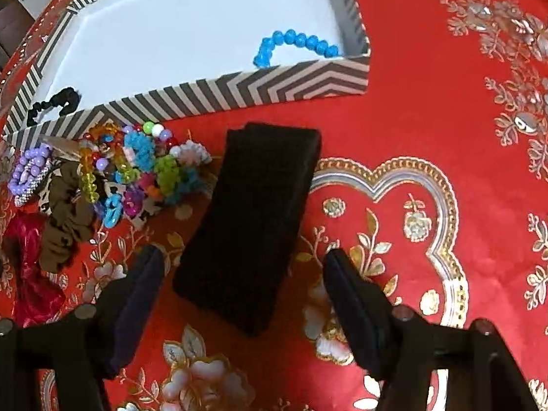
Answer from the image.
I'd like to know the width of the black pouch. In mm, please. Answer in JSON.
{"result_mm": 48}

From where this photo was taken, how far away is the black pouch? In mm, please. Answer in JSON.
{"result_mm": 141}

